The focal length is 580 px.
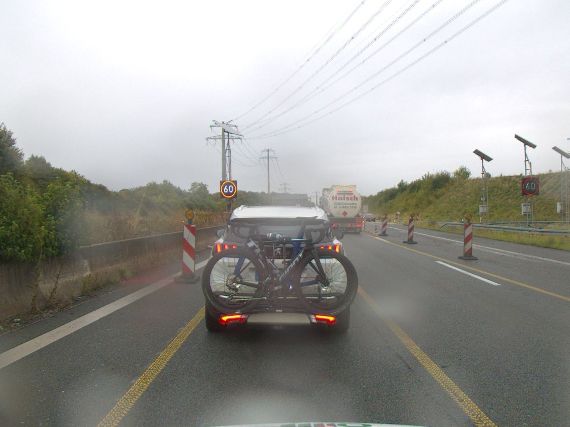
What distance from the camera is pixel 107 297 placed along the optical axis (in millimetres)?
10133

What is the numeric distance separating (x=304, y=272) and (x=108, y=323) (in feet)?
9.60

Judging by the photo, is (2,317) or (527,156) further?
(527,156)

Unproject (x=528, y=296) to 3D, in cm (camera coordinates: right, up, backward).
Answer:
(449, -146, -1051)

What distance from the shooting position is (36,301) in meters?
8.30

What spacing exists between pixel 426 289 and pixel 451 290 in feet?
1.55

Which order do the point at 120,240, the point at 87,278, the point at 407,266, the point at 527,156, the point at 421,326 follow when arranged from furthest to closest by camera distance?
the point at 527,156, the point at 407,266, the point at 120,240, the point at 87,278, the point at 421,326

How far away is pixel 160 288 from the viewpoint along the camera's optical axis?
37.4 feet

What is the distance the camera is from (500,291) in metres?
11.2

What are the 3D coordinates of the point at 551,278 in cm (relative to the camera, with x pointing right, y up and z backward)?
(631, -147, -1352)

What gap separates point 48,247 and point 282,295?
4.77 metres

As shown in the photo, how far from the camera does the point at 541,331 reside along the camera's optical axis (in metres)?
7.47

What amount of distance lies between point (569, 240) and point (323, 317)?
2363cm

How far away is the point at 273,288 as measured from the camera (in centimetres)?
598

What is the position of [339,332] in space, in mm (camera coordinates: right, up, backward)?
(571, -1185, -5990)

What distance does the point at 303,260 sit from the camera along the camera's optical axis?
6.01 m

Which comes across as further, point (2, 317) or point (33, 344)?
point (2, 317)

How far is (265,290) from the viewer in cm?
604

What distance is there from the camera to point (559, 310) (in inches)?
356

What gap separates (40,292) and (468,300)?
7.05 m

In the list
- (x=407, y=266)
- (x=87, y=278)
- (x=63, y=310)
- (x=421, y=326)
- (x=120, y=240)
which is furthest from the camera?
(x=407, y=266)

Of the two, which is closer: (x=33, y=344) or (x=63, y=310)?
(x=33, y=344)

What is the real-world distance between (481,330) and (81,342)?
16.5 ft
